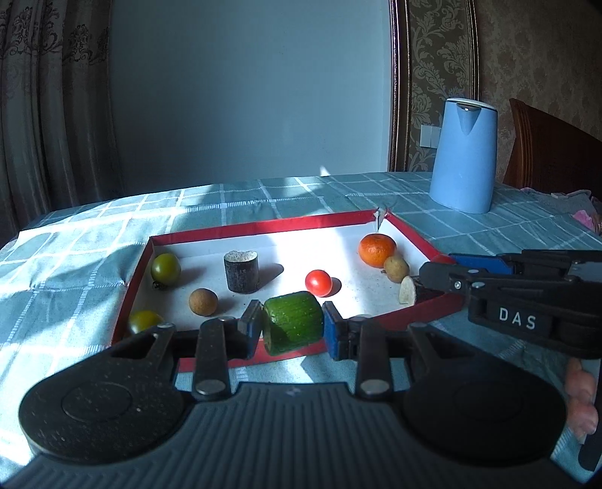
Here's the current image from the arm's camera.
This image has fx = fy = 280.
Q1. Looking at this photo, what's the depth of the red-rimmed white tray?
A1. 35.1 centimeters

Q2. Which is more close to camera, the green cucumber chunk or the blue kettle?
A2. The green cucumber chunk

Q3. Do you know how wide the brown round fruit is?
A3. 2.8 centimeters

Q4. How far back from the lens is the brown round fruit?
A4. 23.2 centimeters

